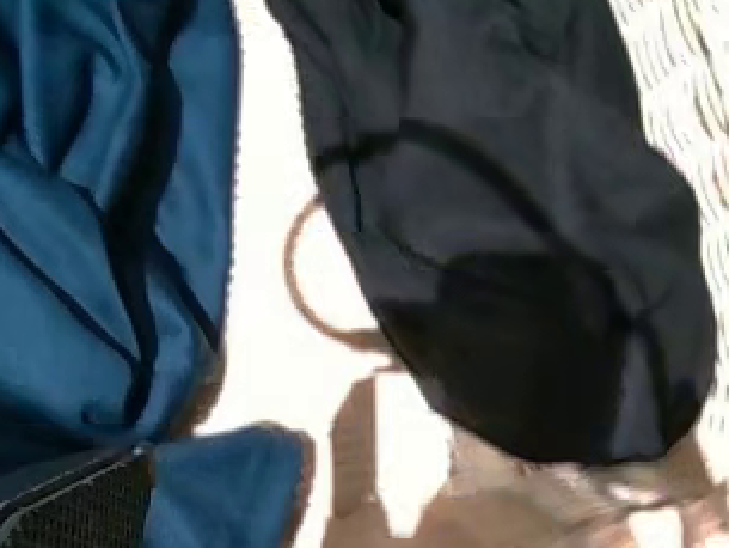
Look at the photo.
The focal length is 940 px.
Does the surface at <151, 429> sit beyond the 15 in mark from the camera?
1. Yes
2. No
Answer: 2. No
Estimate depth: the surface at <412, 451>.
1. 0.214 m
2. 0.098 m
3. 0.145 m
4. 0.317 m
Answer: 4. 0.317 m
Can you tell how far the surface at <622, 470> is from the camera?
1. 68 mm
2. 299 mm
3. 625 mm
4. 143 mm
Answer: 2. 299 mm
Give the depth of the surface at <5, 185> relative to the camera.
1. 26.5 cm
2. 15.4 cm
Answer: 1. 26.5 cm
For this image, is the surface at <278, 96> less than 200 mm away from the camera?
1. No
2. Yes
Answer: 1. No
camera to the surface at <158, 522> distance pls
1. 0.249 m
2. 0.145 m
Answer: 1. 0.249 m
